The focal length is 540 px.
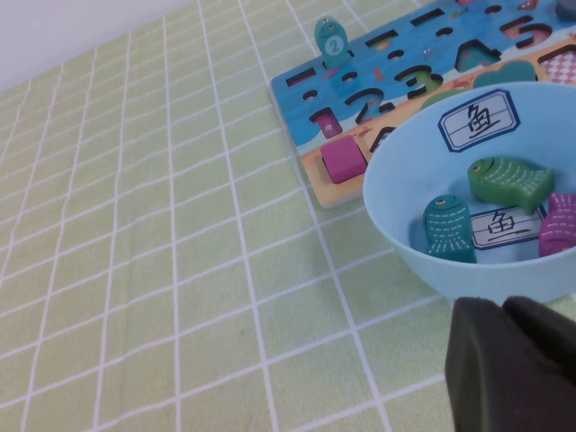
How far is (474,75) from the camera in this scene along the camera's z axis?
44.4 cm

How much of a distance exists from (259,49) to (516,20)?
26.4 centimetres

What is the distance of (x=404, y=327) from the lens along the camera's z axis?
0.992ft

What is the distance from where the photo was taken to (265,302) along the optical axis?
34.6cm

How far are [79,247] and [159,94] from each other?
0.23 m

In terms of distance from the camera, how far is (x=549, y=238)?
0.946ft

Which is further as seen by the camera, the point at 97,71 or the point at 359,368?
the point at 97,71

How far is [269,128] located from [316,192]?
11.7 cm

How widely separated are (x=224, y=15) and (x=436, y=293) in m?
0.52

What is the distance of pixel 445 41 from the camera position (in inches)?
19.39

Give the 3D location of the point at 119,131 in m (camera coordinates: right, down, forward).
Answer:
(-0.172, -0.097, 0.579)

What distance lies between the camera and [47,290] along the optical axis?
16.73 inches

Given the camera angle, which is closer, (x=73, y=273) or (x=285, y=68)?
(x=73, y=273)

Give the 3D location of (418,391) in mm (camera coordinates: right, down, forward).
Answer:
(68, 85, 274)

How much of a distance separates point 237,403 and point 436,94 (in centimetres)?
28.8

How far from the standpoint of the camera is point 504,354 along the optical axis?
8.9cm

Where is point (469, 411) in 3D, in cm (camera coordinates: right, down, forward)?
(3.4, 3.5, 10.0)

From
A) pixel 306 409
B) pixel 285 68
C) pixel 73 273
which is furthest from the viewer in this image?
pixel 285 68

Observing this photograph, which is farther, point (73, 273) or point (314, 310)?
point (73, 273)

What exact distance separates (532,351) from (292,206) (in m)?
0.32

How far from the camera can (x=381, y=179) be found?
326 millimetres

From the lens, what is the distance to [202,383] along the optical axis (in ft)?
1.03

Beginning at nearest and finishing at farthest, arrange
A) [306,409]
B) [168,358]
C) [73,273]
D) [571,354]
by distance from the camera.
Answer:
1. [571,354]
2. [306,409]
3. [168,358]
4. [73,273]
